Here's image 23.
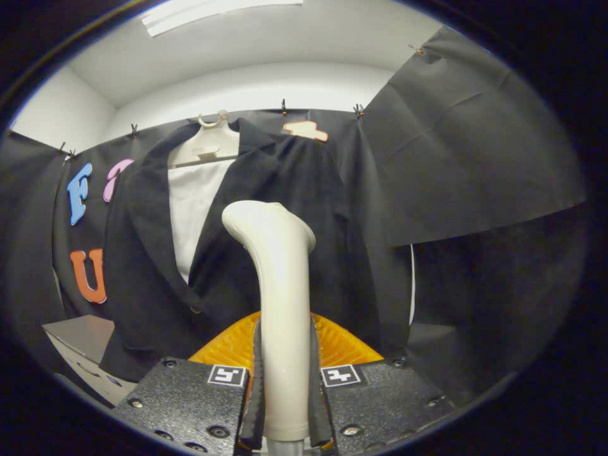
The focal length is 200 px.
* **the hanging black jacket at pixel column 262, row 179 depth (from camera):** 250 mm
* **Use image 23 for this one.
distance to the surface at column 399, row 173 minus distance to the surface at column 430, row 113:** 217 mm
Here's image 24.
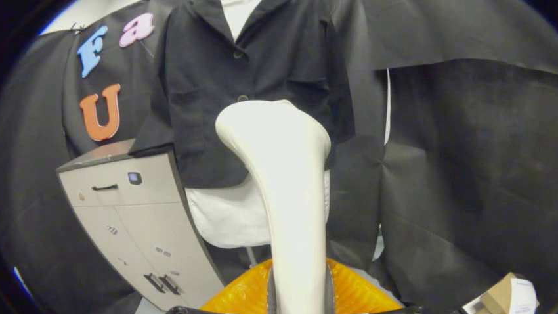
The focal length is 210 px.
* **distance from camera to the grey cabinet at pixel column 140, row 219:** 510 mm
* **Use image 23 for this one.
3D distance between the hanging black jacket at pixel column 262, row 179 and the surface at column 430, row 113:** 601 mm
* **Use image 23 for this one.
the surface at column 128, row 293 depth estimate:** 191 mm
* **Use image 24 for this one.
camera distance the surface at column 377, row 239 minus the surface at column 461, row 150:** 539 mm
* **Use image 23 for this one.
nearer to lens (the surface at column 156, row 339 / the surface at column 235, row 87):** The surface at column 156, row 339
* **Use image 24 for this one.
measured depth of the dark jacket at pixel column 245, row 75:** 435 mm
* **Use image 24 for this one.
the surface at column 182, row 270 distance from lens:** 588 mm
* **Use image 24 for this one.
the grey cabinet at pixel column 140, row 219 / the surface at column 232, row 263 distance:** 361 mm
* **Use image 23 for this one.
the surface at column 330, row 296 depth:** 233 mm
